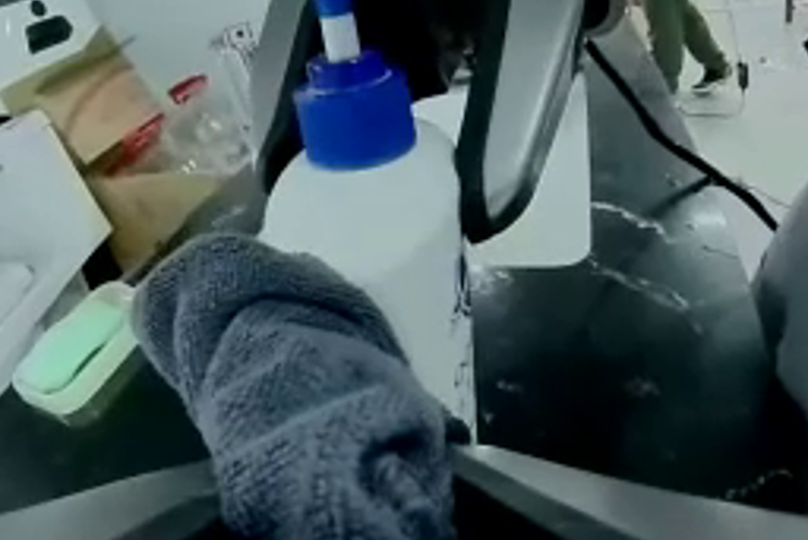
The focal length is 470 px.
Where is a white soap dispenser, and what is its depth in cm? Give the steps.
Location: (367, 200)
Opposite edges: (269, 196), (454, 179)
Size in the image = sqrt((454 - 269)^2 + (196 - 179)^2) = 186 px
True size: about 4.6 cm
Depth = focal length * true size / size in the image = 470 * 4.6 / 186 = 11.6 cm
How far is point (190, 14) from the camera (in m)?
1.267
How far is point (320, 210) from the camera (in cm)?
10.9
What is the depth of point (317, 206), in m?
0.109
